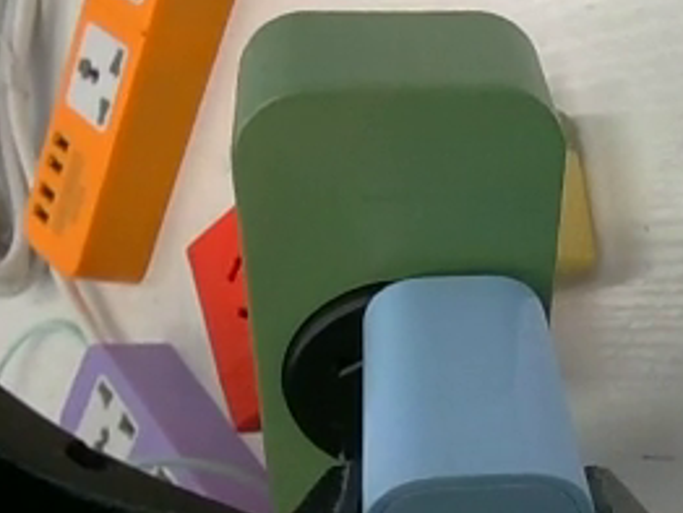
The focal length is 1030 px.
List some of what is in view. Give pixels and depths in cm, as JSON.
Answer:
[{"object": "light blue plug", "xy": [465, 433], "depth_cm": 12.0}, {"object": "orange power strip", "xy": [142, 69], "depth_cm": 39.5}, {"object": "green socket block", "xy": [394, 118], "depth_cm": 14.2}]

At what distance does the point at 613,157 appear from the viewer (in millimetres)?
273

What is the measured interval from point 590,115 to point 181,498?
14.8cm

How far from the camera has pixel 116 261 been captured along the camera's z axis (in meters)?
0.425

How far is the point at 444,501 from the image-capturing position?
0.114 metres

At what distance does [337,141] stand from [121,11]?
28.1cm

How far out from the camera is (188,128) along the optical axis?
1.365 feet

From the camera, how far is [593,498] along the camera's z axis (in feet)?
0.392

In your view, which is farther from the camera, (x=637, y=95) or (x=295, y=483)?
(x=637, y=95)

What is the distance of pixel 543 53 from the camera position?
0.961ft

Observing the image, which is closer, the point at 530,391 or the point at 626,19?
the point at 530,391

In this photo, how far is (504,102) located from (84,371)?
0.299 metres

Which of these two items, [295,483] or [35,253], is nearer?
[295,483]

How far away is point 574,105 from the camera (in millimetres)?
283

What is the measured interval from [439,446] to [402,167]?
4.4 cm

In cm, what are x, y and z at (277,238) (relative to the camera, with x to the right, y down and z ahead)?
(-0.9, -0.2, 15.1)

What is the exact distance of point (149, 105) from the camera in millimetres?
403

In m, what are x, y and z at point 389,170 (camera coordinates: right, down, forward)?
(0.007, -0.012, 0.146)
